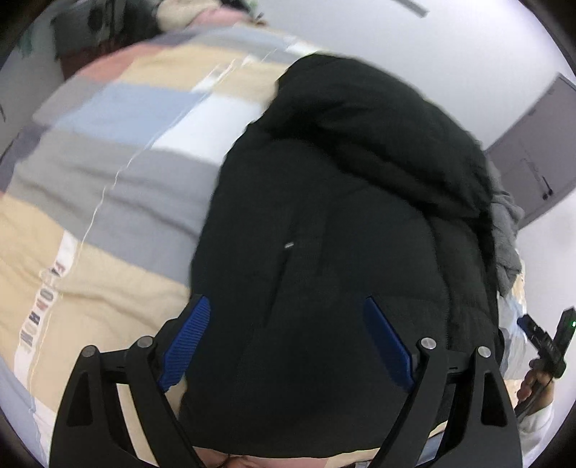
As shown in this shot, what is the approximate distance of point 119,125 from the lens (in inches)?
8.79

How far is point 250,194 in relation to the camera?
21.2 centimetres

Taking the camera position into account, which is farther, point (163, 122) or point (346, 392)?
point (163, 122)

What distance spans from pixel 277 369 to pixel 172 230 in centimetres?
16.0

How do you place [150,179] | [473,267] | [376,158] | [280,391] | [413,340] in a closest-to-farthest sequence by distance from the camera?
[413,340] → [280,391] → [150,179] → [376,158] → [473,267]

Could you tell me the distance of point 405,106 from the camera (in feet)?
0.694

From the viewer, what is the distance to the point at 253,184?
21.8cm

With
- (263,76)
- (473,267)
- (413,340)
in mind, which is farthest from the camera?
(263,76)

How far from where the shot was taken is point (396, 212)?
0.255m

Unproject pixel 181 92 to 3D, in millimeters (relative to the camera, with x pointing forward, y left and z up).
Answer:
(287, 178, 247)

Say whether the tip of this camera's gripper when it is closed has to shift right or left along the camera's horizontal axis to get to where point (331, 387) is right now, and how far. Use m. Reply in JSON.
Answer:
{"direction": "right", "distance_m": 0.037}

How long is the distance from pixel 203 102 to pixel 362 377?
0.413m

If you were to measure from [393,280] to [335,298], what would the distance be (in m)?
0.071

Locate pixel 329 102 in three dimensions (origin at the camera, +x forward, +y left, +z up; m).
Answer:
(0.219, -0.052, 0.157)

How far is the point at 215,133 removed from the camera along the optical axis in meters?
0.265

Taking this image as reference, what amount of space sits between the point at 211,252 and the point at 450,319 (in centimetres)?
28.4

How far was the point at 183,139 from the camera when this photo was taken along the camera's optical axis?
245 millimetres

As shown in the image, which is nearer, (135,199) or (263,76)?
(135,199)

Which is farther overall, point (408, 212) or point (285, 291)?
point (408, 212)

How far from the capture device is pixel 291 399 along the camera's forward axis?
0.133 meters

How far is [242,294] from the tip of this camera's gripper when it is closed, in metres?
0.055

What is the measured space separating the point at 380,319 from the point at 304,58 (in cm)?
37.2

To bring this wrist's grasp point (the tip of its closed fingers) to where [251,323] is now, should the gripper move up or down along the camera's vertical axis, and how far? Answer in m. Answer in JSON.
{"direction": "down", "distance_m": 0.033}

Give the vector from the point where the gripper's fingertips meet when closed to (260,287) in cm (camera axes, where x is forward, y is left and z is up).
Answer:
(4.6, 2.0, -0.6)

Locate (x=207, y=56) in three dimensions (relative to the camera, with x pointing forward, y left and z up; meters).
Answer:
(0.360, 0.181, 0.420)

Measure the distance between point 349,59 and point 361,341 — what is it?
0.349m

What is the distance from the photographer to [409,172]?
0.804 ft
